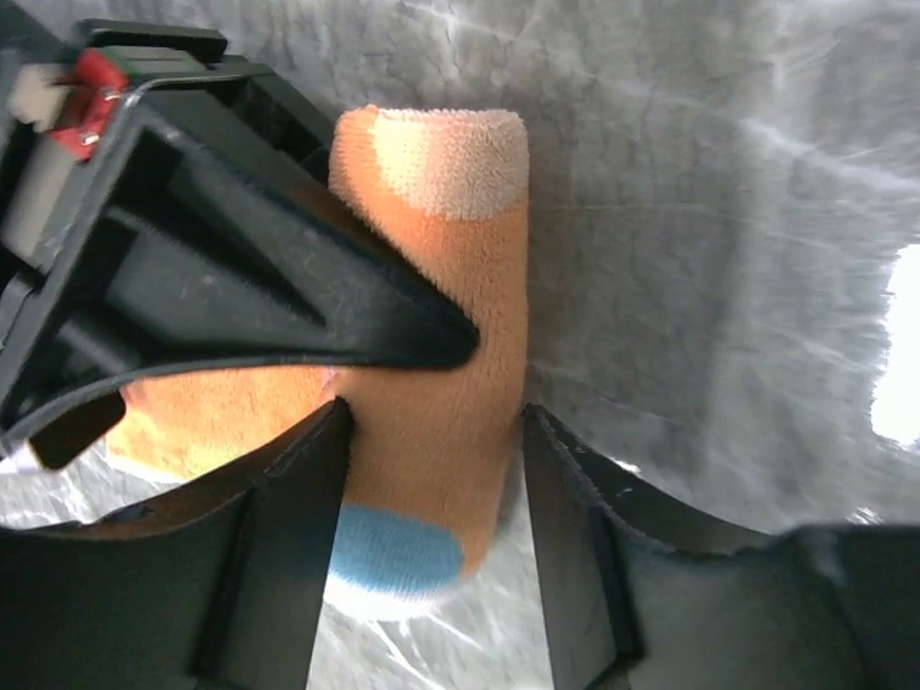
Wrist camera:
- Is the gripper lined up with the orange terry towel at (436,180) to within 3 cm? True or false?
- false
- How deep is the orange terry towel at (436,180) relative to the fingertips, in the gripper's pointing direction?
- 0.018 m
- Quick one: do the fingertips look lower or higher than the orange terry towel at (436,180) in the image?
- lower
